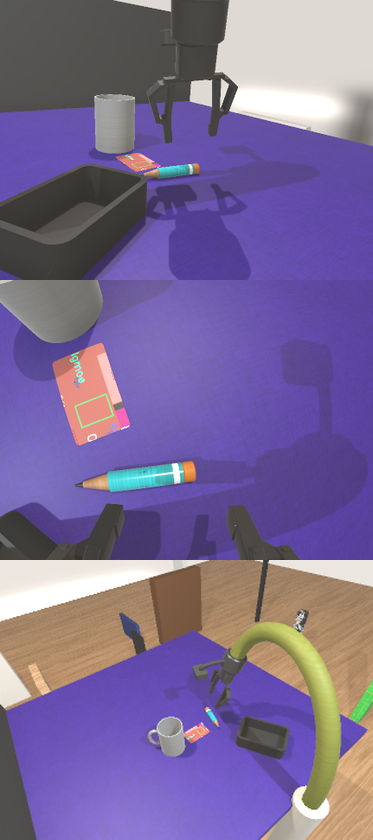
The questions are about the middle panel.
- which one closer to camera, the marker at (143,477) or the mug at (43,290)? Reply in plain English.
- Between the marker at (143,477) and the mug at (43,290), the one that comes first in depth is the mug.
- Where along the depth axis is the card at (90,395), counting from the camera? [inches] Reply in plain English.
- The camera is separated from the card at (90,395) by 8.0 in.
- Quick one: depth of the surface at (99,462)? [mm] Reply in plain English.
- The distance between the lens and the surface at (99,462) is 203 mm.
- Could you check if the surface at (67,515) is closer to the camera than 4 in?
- No
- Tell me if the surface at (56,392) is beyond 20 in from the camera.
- No
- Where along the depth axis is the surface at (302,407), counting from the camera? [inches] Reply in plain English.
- From the lens, the surface at (302,407) is about 9.5 in away.
